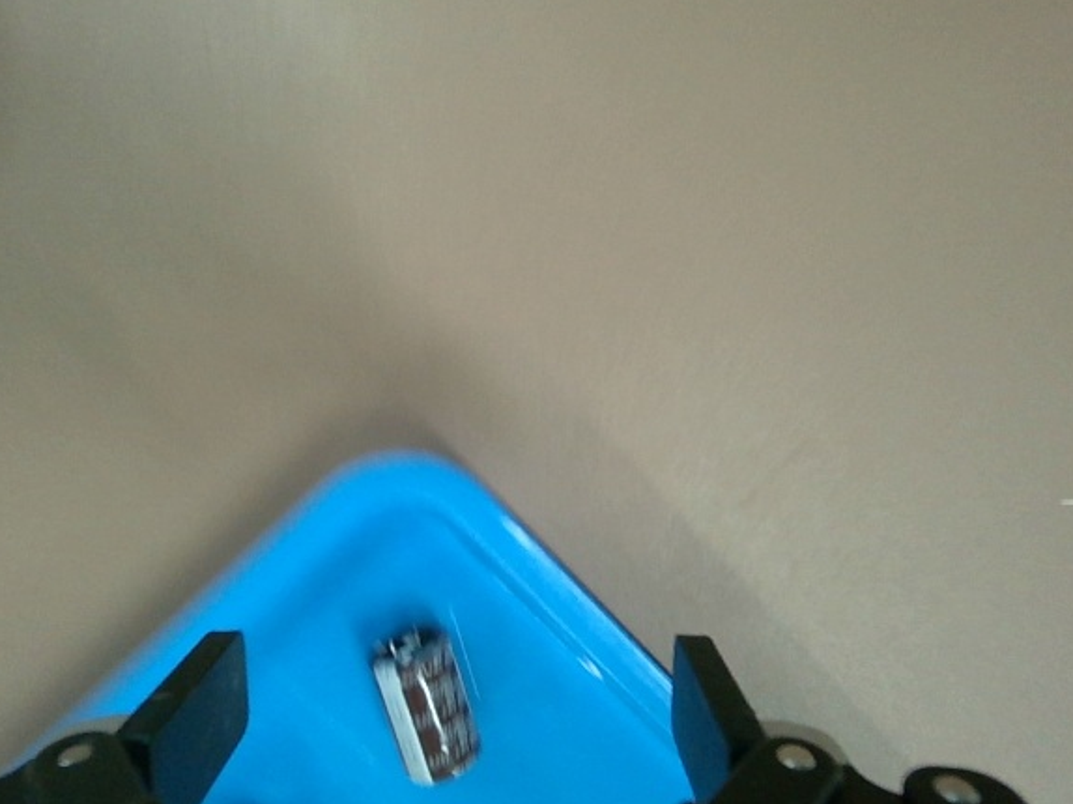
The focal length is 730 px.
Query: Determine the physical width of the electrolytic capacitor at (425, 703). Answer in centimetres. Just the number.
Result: 2.9
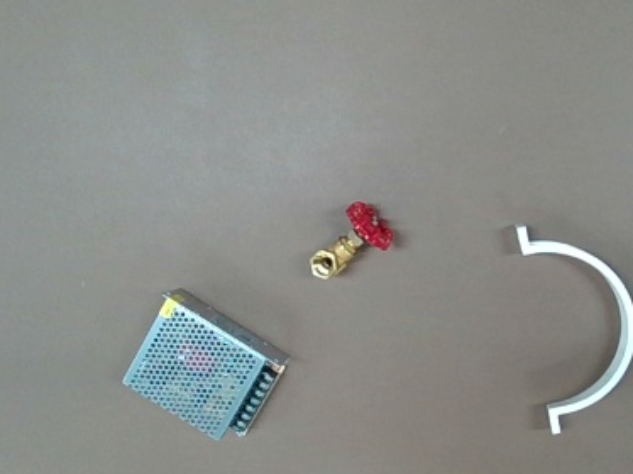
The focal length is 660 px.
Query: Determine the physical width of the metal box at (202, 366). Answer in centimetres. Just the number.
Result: 12.9
